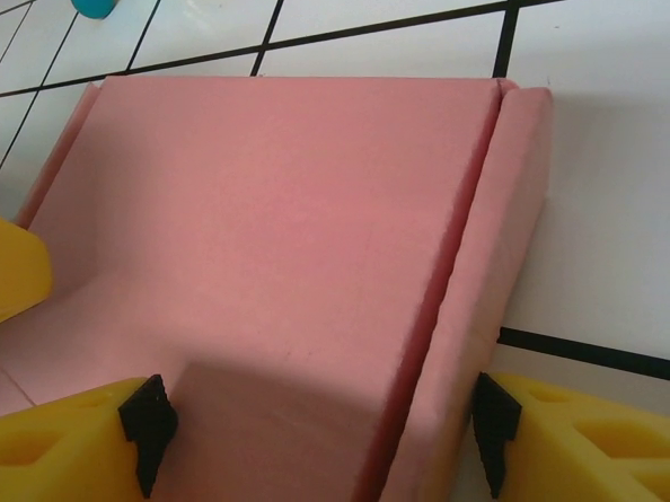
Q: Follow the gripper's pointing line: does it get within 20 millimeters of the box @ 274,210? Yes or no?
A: No
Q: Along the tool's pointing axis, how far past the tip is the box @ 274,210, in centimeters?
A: The approach-axis offset between the TCP and the box @ 274,210 is 2.5 centimeters.
